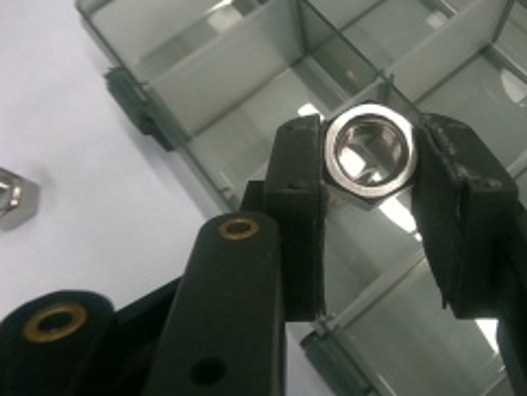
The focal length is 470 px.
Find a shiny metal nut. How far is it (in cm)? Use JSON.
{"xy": [371, 153], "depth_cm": 9.8}
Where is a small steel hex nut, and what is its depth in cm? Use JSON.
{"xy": [3, 194], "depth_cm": 17.7}
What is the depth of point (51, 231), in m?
0.183
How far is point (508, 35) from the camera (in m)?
0.201
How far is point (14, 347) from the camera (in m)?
0.056
